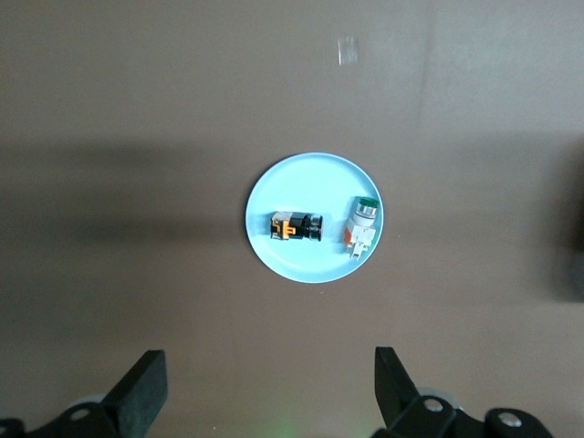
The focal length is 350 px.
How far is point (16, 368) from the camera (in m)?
0.569
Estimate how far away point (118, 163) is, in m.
0.464
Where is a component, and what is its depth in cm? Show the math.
Location: (359, 232)
Opposite edges: (352, 258), (369, 198)
Size in pixels = sqrt((369 - 352)^2 + (258 - 198)^2) = 62 px
Actual size ≈ 8.4 cm
Depth = focal length * actual size / size in pixels = 350 * 8.4 / 62 = 47.4 cm
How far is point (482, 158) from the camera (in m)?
0.466
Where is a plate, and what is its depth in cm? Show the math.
Location: (317, 182)
Opposite edges: (245, 217), (382, 217)
Size in pixels = 382 - 245 = 137 px
Actual size ≈ 18.4 cm
Depth = focal length * actual size / size in pixels = 350 * 18.4 / 137 = 47.0 cm
